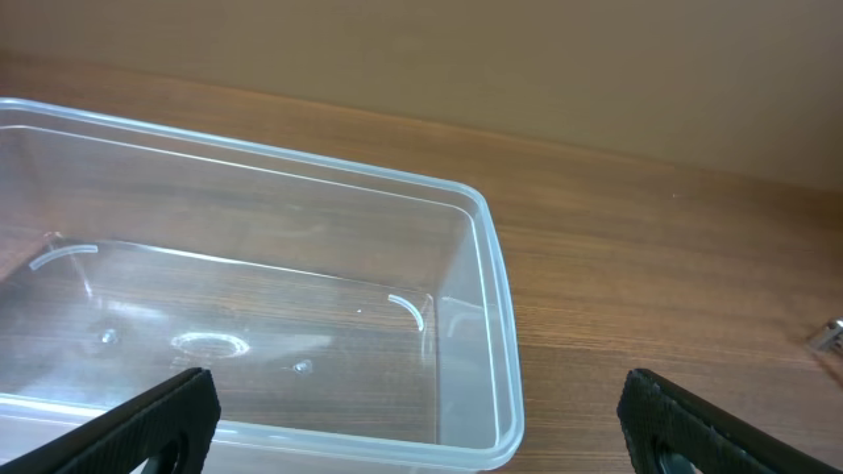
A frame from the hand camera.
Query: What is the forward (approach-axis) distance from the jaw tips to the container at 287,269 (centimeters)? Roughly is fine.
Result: 22 cm forward.
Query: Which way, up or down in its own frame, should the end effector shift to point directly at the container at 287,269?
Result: It's down.
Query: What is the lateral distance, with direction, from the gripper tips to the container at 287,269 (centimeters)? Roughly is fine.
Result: 10 cm to the left, approximately.
